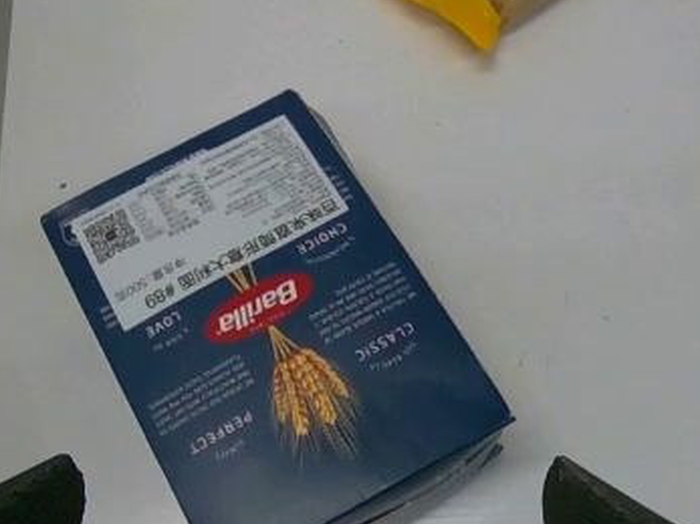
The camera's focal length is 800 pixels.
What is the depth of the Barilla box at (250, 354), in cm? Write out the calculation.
True span ≈ 13.5 cm
Edge pixels: (136, 411), (419, 270)
Span in pixels = √((419 - 136)² + (411 - 270)²) = 316 px
Distance = focal length · true span / span in pixels = 800 · 13.5 / 316 = 34.2 cm
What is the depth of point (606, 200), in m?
0.424
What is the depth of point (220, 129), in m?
0.377
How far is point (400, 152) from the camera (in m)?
0.445
